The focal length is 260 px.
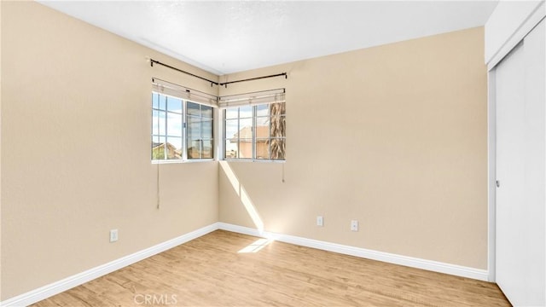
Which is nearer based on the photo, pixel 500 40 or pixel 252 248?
pixel 500 40

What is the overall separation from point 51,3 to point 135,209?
201 cm

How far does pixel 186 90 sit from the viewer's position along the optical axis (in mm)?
3432

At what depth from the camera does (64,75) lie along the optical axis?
227 centimetres

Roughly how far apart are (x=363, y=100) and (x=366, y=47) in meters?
0.60

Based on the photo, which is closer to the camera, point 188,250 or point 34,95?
point 34,95

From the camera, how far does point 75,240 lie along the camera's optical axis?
2350 mm

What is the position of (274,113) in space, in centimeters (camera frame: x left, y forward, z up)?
(-2, 369, 57)

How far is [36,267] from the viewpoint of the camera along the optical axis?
2102 mm

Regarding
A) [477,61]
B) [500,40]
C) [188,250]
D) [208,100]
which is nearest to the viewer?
[500,40]

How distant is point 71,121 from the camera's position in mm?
2312

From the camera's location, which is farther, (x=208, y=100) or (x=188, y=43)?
(x=208, y=100)

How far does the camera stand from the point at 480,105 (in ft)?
8.04

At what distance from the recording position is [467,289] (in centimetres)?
228

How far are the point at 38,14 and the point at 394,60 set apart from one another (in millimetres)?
3316

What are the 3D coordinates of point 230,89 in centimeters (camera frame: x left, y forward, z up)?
(64, 395, 97)

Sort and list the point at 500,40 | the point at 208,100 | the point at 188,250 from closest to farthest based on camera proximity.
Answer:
the point at 500,40 → the point at 188,250 → the point at 208,100

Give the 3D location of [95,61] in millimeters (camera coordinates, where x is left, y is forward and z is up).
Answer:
(1706, 2482, 879)

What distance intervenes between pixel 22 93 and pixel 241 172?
2.50 m

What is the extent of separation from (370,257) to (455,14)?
2.54 metres

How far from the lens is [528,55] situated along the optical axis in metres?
1.69

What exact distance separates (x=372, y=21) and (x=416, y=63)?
2.40 ft

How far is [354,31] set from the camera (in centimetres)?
259
